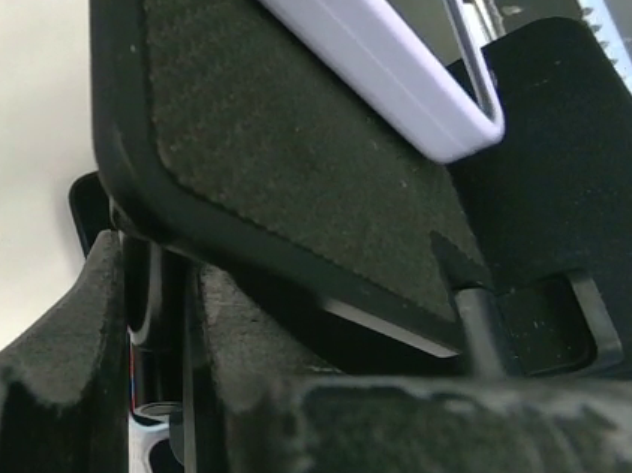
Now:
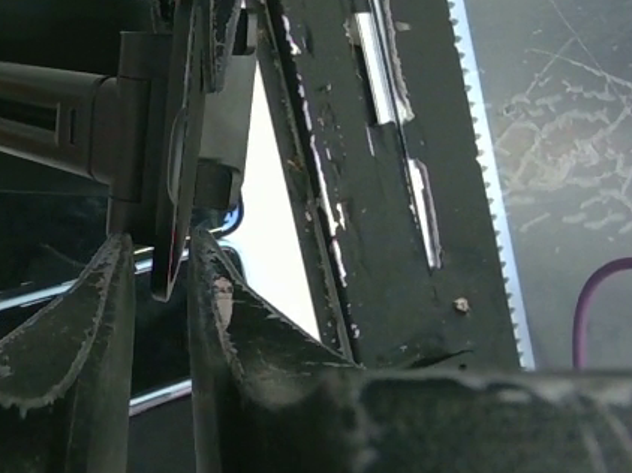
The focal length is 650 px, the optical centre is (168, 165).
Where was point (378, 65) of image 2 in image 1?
hidden
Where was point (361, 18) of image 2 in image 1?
[460, 10]
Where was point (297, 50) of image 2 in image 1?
hidden
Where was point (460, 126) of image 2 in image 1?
[607, 105]
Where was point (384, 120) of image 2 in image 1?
hidden
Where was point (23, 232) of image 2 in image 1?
hidden
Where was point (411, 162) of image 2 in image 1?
hidden
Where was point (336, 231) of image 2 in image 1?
hidden
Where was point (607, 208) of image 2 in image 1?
out of view
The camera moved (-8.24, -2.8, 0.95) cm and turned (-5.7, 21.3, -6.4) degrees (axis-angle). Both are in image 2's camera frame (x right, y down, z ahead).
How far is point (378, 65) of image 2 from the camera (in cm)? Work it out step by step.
In image 1: hidden, so can't triangulate
Depth ≈ 39.9 cm
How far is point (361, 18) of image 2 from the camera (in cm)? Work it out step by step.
In image 1: (460, 10)
Lens distortion: small
Corrected for the turn = (460, 10) rotated by (5.7, -21.3, 6.4) degrees = (222, -24)
Parallax in x = 222 - 361 = -139 px
Pixels from centre = 222 - 168 = 54 px
Depth = (focal length × move right - pixels from centre × move ahead) / parallax = (650 × (-8.24) - 54 × 0.95) / (-139) = (-5356 - 51.3) / (-139) = -5407.3 / (-139) = 38.9 cm
